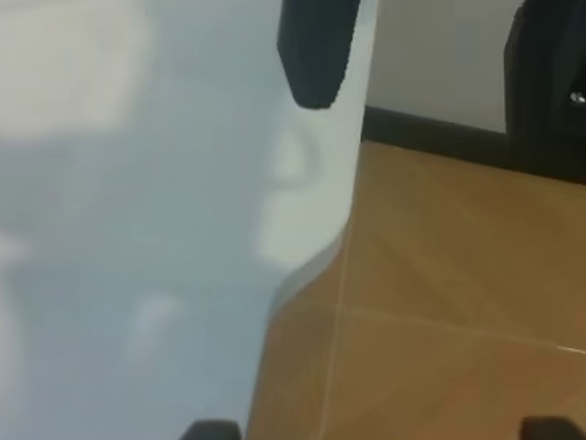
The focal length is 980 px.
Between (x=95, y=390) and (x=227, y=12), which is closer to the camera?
(x=95, y=390)

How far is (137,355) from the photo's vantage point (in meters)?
0.346

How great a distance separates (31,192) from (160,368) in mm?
95

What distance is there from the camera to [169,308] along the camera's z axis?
1.181 feet

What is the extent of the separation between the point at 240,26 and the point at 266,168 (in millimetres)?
95

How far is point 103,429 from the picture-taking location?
32.5 centimetres

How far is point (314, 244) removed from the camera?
39.0 centimetres

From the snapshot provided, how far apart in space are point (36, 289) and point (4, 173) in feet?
0.195

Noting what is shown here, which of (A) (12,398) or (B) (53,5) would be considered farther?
(B) (53,5)

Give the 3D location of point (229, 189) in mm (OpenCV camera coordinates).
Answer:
(-26, -13, 403)

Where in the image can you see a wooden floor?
[512, 345]

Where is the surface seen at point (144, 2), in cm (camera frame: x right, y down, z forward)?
(-7.2, -10.5, 47.7)

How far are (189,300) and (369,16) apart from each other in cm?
19.9

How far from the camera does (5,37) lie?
44.7cm

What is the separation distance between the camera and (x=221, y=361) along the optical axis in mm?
348

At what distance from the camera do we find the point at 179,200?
0.395 meters

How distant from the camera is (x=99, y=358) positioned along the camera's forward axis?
0.343m

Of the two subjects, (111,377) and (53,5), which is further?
(53,5)
